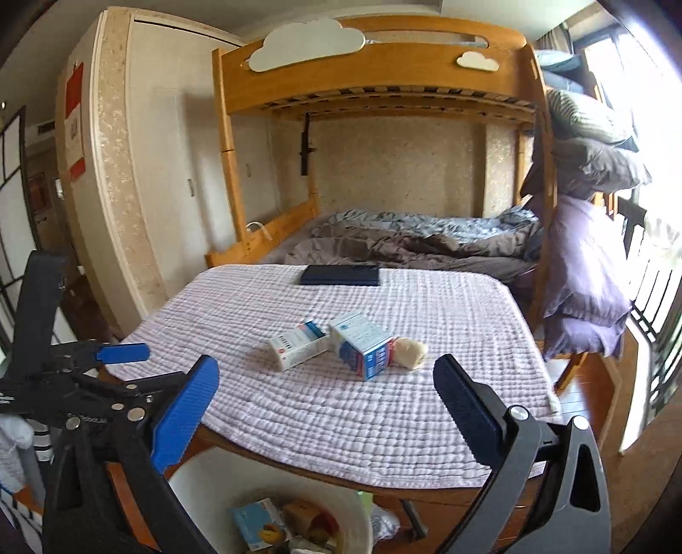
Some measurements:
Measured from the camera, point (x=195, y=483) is 0.27 meters away.
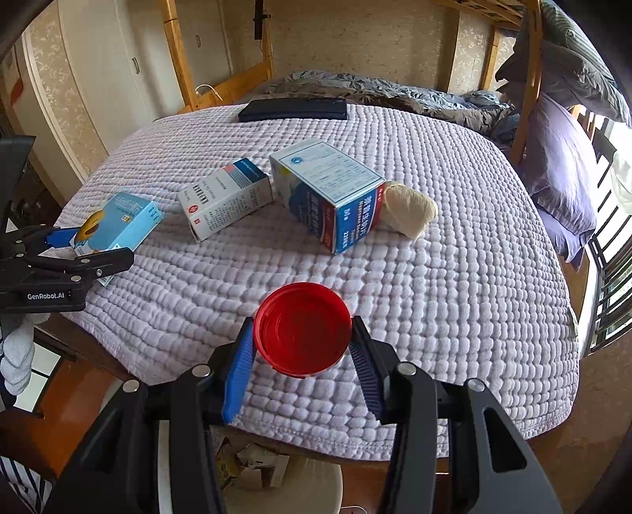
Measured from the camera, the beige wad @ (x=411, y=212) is 0.16 meters away.
